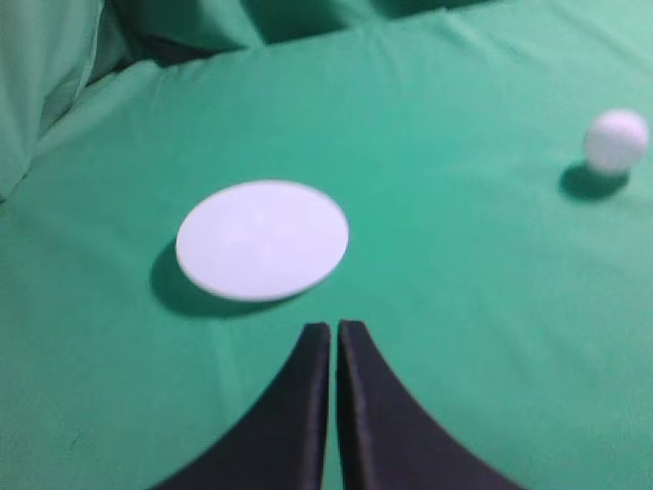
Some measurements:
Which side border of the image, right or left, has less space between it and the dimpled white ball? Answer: Right.
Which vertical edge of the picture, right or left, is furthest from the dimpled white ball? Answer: Left.
